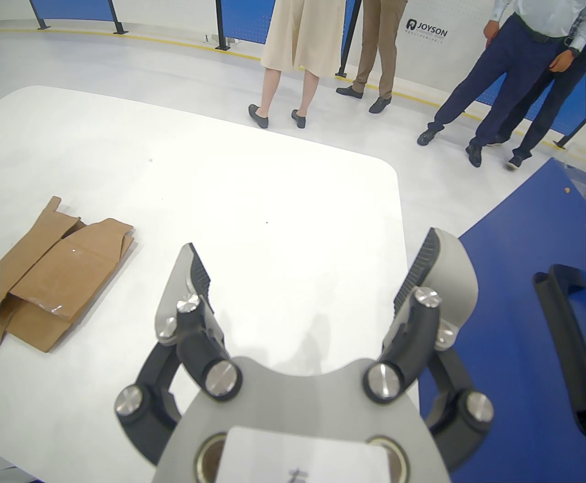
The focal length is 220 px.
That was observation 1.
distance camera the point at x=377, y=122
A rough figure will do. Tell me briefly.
Roughly 194 centimetres.
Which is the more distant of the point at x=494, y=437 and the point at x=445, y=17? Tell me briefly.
The point at x=445, y=17.
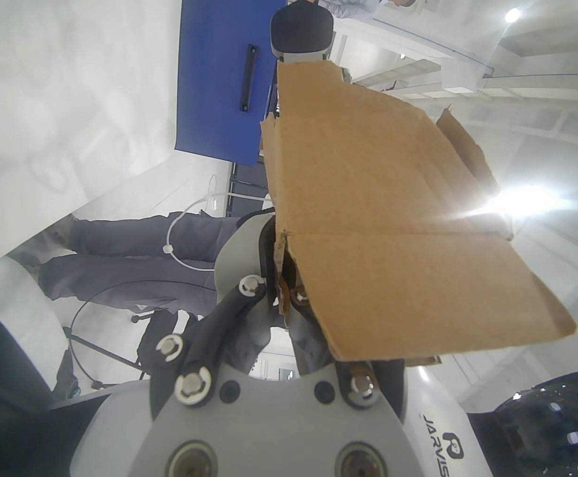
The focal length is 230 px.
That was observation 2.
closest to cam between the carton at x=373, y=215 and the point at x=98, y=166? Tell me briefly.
The carton at x=373, y=215 is in front.
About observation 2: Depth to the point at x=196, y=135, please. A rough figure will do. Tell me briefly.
53 centimetres.
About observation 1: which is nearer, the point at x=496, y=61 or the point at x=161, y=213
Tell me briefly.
That would be the point at x=161, y=213.
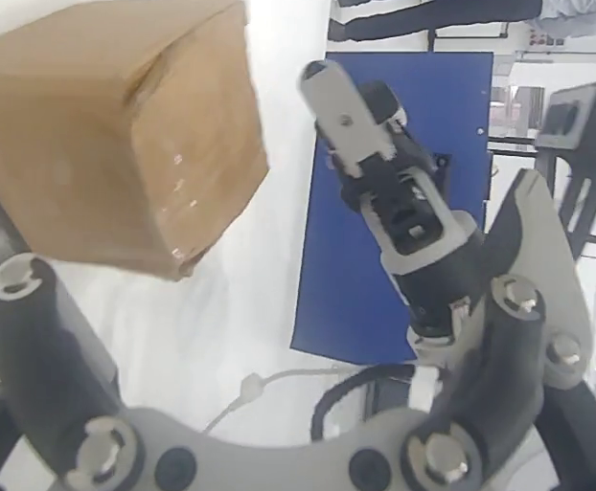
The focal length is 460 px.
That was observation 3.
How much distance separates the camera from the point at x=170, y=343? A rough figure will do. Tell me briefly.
31 centimetres or so.
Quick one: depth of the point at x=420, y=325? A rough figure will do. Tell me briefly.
Approximately 26 centimetres.
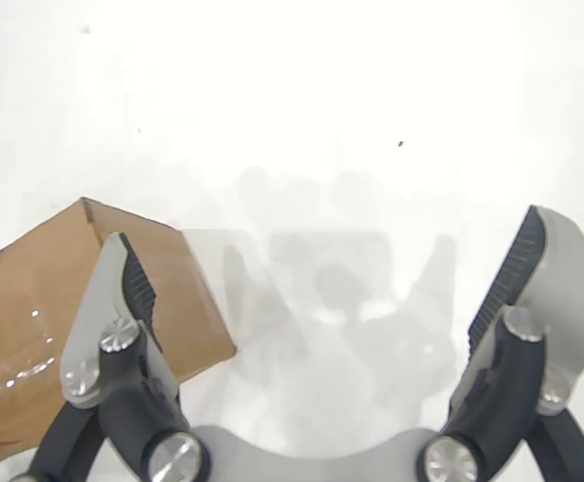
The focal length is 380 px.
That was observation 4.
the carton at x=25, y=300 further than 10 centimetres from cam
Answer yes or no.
Yes.
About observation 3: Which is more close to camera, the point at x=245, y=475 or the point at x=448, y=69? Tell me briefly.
The point at x=245, y=475.
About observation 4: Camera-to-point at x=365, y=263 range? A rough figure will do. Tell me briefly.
I'd say 21 centimetres.
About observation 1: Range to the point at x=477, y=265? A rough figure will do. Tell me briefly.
Estimated at 27 centimetres.
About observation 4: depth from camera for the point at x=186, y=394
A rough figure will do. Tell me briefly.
Maybe 21 centimetres.
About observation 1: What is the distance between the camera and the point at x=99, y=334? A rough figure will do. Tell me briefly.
22 centimetres.
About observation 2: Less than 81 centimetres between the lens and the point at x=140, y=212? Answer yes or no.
No.
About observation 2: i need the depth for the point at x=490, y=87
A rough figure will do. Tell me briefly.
About 395 centimetres from the camera.
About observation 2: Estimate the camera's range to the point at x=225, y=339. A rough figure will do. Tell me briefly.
Roughly 8 centimetres.
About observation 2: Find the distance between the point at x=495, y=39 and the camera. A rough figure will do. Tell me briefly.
375 centimetres or so.
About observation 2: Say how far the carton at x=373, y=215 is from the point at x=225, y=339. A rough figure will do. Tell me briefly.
Estimated: 7 centimetres.
